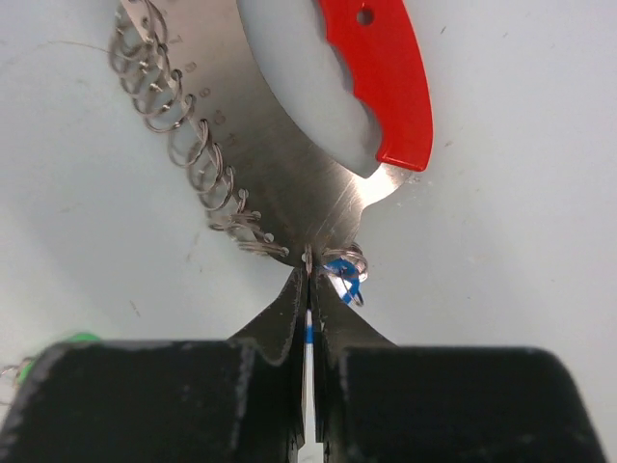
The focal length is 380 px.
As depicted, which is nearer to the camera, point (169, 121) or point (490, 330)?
point (169, 121)

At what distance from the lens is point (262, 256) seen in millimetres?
176

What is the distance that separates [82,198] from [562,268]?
0.231 m

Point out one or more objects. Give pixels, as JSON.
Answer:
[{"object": "keyring", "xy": [308, 258]}]

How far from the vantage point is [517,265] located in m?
0.183

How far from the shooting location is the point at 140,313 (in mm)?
189

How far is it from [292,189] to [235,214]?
1.07 inches

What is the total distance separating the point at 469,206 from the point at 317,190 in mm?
71

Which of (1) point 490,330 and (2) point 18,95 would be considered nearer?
(2) point 18,95

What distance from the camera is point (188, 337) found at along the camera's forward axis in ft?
0.634

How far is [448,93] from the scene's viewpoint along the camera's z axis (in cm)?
15.8

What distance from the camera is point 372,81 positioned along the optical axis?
149 millimetres

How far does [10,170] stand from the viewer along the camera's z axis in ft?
0.548

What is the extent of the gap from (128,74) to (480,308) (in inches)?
7.63

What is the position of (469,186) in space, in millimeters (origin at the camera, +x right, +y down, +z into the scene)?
(71, -21, 170)

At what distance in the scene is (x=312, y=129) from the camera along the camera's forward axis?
0.162m

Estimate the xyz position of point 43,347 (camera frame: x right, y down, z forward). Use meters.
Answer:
(-0.141, 0.060, 0.195)
